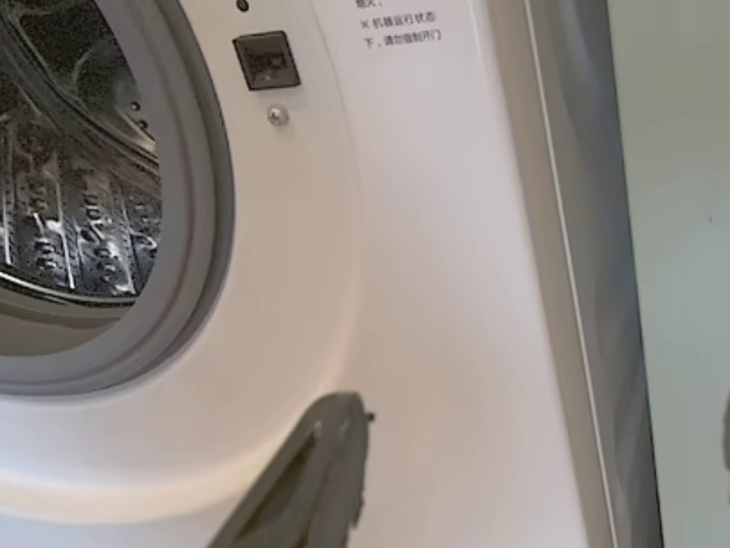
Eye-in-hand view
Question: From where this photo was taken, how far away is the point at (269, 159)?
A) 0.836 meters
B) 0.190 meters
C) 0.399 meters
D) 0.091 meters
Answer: C

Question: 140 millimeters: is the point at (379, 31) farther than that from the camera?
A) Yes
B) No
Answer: A

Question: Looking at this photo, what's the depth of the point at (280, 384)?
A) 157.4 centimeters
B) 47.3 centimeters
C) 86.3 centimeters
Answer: B

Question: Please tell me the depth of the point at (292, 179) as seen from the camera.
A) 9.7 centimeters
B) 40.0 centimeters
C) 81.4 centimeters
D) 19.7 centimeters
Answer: B

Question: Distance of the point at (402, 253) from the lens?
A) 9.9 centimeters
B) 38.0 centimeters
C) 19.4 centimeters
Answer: B

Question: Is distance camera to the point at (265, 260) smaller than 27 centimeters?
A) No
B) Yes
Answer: A

